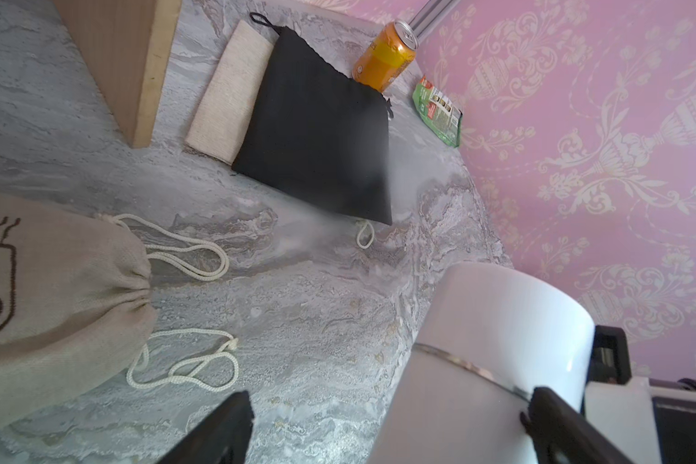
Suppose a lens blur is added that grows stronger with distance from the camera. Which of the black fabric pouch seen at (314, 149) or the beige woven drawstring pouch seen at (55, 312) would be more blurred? the black fabric pouch
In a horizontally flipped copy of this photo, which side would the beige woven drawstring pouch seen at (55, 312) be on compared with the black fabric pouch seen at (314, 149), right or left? right
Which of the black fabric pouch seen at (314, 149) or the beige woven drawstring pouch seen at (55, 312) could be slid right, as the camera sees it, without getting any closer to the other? the black fabric pouch
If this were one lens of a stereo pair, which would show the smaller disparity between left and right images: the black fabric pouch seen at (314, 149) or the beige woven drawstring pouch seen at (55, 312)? the black fabric pouch
